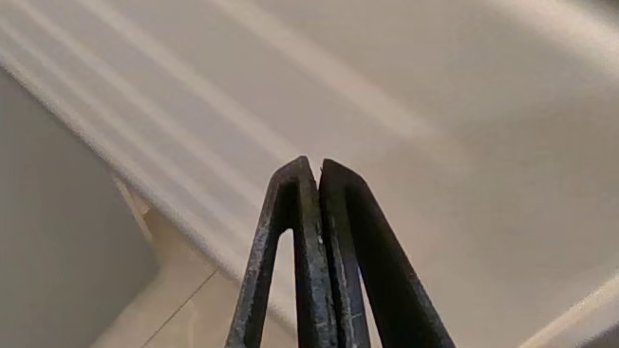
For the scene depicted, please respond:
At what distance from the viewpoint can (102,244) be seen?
1.002 meters

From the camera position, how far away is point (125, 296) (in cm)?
119.7

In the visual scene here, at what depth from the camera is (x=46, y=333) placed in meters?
1.014

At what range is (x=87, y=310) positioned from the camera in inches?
43.24

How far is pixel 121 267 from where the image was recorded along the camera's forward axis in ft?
3.636
